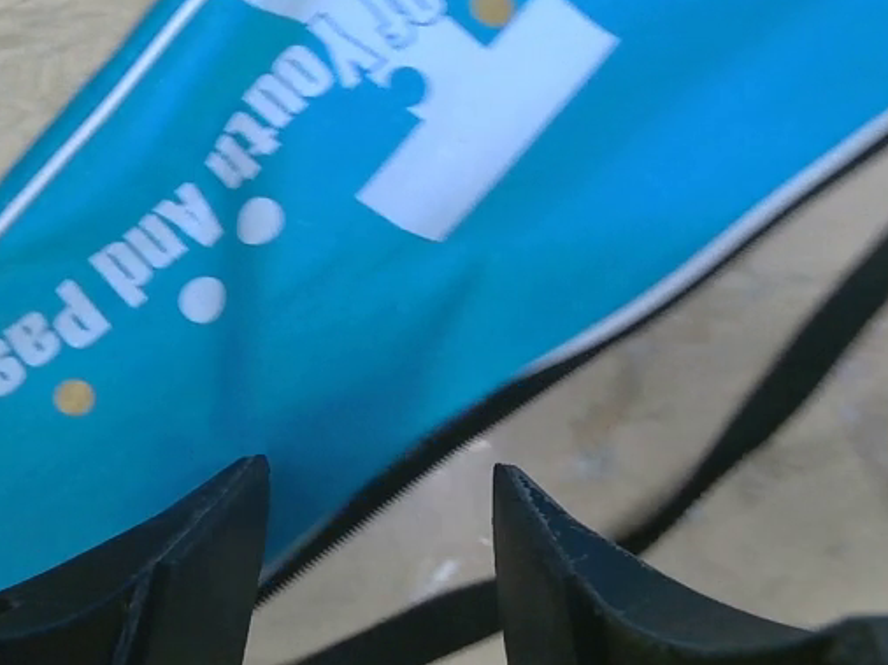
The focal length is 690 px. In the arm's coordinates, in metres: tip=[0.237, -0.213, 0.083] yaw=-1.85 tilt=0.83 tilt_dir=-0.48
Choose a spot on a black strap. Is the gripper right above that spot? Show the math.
Black strap: at (453, 620)
Spot straight below the gripper: (355, 449)
Gap right in the image ≈ 0.040 m
Gap up in the image ≈ -0.066 m
Image right, in the arm's axes = (cos(yaw), sin(yaw)) = (cos(-1.85), sin(-1.85)) = (-0.276, -0.961)
Image up, in the arm's axes = (-sin(yaw), cos(yaw)) = (0.961, -0.276)
Move = gap right × image right + gap up × image up = 0.040 × (-0.276, -0.961) + (-0.066) × (0.961, -0.276) = (-0.074, -0.020) m
Target = tip + move = (0.237, -0.213) + (-0.074, -0.020) = (0.163, -0.233) m
Distance to move = √((-0.074)² + (-0.020)²) = 0.077 m
Lined up (within 0.02 m)? 0.077 ≥ 0.02, so no
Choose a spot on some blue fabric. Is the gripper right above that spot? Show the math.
Blue fabric: at (497, 146)
Spot straight below the gripper: (355, 449)
Gap right in the image ≈ 0.038 m
Gap up in the image ≈ 0.082 m
Image right, in the arm's axes = (cos(yaw), sin(yaw)) = (cos(-1.85), sin(-1.85)) = (-0.276, -0.961)
Image up, in the arm's axes = (-sin(yaw), cos(yaw)) = (0.961, -0.276)
Move = gap right × image right + gap up × image up = 0.038 × (-0.276, -0.961) + 0.082 × (0.961, -0.276) = (0.068, -0.059) m
Target = tip + move = (0.237, -0.213) + (0.068, -0.059) = (0.305, -0.272) m
Distance to move = √(0.068² + (-0.059)²) = 0.090 m
Lined up (within 0.02 m)? 0.090 ≥ 0.02, so no
